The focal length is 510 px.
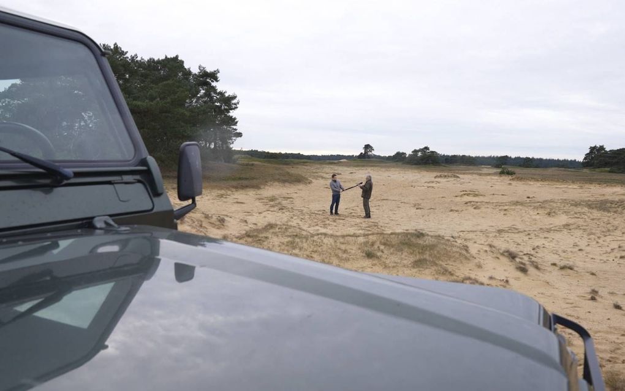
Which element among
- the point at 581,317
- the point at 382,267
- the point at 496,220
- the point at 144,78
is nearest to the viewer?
the point at 581,317

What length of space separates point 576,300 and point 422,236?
442 cm

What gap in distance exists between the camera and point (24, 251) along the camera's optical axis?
1379 mm

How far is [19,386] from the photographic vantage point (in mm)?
802

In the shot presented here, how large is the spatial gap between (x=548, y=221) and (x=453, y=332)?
1794 centimetres

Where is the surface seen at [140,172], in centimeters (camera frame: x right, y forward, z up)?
(-75, 220, 10)

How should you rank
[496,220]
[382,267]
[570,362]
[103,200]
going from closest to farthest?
[570,362] → [103,200] → [382,267] → [496,220]

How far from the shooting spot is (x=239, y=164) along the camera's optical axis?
39719 mm

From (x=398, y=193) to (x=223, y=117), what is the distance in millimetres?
13359

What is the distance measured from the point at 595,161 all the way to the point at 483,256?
65.1 metres

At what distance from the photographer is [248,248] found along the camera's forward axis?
5.37ft

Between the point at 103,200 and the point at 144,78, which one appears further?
the point at 144,78

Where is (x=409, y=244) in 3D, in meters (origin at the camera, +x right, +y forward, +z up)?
(2.04, 10.66, -1.03)

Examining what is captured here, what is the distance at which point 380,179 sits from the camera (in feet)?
139

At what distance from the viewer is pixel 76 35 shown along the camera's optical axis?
2275 millimetres

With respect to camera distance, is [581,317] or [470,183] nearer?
[581,317]

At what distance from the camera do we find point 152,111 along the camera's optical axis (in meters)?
21.3

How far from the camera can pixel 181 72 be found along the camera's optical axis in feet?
99.5

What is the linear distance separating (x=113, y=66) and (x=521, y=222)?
17.4 meters

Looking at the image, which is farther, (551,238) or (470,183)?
(470,183)

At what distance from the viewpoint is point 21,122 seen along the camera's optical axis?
1.95 meters

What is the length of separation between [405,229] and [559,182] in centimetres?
2596

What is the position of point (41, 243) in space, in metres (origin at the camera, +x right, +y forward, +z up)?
(-0.78, 1.46, -0.14)
